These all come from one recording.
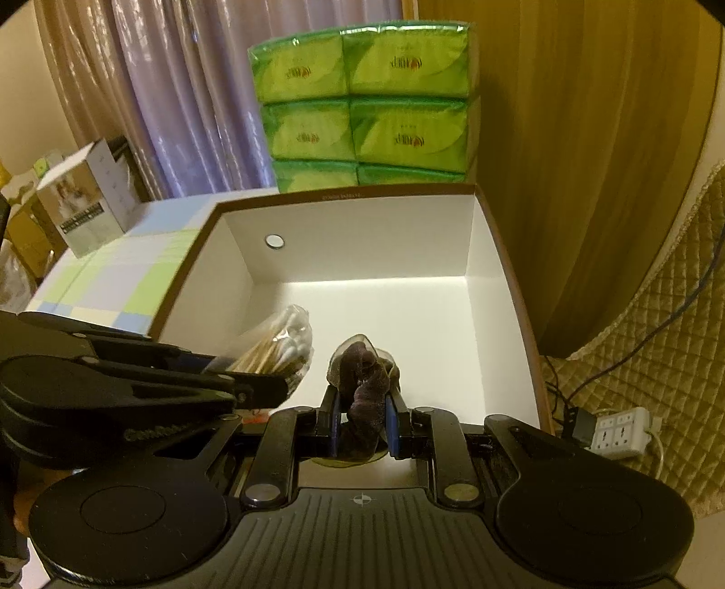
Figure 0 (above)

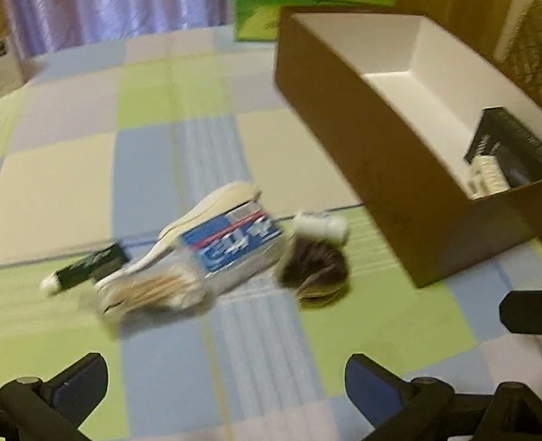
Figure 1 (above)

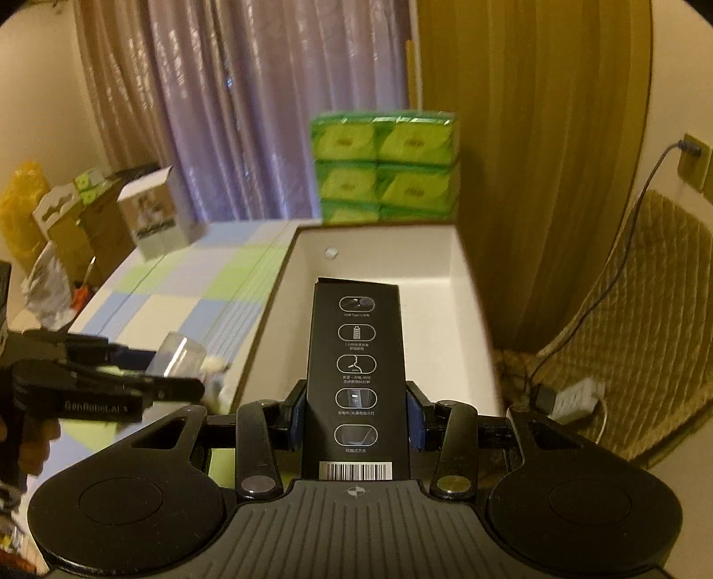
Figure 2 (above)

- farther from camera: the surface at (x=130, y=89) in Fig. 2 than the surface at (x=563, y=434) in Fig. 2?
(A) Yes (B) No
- (A)
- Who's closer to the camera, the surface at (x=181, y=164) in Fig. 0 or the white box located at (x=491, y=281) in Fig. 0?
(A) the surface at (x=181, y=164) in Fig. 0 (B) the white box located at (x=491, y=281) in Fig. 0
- (B)
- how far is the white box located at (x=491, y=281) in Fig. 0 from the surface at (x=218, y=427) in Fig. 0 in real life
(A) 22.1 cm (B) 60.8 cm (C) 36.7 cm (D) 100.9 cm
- (A)
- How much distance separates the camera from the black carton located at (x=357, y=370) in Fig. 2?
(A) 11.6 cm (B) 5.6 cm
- (A)
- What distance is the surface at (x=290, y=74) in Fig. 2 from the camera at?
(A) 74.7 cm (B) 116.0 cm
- (B)
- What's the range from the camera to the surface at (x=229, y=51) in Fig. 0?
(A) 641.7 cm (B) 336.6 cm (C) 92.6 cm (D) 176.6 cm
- (C)
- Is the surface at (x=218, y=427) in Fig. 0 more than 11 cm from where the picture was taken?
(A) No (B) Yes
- (A)
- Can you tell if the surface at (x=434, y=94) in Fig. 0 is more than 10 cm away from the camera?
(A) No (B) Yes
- (B)
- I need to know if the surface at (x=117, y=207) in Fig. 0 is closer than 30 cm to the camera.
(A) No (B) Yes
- (A)
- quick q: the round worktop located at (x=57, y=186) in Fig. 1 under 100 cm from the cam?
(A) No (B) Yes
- (B)
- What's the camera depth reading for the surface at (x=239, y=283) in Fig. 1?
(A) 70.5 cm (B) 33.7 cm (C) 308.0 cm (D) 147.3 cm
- (B)
